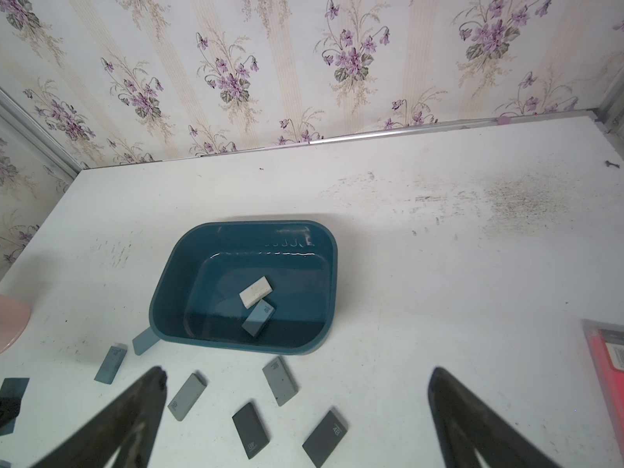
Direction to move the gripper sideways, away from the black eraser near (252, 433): right.
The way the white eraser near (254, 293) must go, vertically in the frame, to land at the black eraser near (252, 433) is down.
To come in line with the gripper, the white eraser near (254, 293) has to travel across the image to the right.
